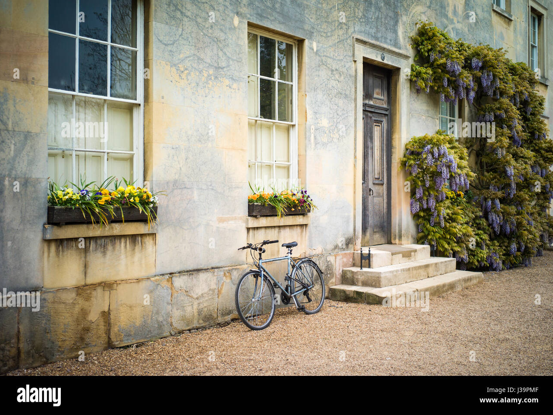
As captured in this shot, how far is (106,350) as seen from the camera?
449 cm

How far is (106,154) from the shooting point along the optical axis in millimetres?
4778

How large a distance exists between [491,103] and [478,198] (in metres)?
2.48

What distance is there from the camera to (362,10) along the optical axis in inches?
298

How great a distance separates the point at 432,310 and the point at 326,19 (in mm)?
4514

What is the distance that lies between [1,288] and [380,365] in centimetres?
336

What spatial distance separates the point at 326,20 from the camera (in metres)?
6.97

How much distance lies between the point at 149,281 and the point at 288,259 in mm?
1815

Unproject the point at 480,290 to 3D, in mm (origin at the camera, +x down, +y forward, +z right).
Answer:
(1379, 7664, 3388)

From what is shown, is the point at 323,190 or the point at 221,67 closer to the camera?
the point at 221,67

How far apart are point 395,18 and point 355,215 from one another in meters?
3.69

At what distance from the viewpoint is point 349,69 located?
24.3 feet

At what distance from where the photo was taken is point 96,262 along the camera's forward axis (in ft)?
14.5

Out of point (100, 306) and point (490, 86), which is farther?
point (490, 86)

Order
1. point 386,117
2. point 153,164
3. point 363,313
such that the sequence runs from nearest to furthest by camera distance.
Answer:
point 153,164, point 363,313, point 386,117

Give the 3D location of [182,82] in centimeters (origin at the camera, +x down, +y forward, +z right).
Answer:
(-141, 519, -106)

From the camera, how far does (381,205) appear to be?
8.48 m

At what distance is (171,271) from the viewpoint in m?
5.06

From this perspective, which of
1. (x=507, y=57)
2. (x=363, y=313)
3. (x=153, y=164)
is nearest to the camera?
(x=153, y=164)

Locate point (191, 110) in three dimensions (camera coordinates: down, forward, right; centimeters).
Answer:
(-111, 527, -97)

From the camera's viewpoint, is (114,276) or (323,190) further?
(323,190)

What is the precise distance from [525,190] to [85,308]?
945cm

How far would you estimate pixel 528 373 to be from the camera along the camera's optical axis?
4.01 metres
